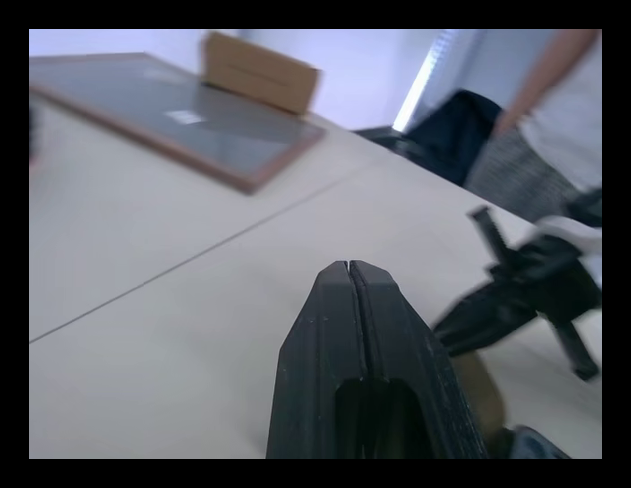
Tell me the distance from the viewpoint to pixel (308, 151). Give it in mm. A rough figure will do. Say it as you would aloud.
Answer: five hundred sixty-five millimetres
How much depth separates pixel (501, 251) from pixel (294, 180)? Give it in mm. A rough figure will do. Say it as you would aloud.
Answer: two hundred twenty-seven millimetres
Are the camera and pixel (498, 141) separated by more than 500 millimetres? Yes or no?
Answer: yes
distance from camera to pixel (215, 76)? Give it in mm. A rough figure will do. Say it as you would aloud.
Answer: six hundred seventeen millimetres
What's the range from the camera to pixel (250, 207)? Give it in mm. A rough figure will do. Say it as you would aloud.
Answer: three hundred eighty-two millimetres
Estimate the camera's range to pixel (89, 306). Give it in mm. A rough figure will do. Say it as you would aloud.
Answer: two hundred twenty-six millimetres
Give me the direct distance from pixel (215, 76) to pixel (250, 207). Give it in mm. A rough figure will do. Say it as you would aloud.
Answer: three hundred sixty-six millimetres
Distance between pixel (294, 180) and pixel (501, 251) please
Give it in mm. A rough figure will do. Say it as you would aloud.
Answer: two hundred eighty-nine millimetres
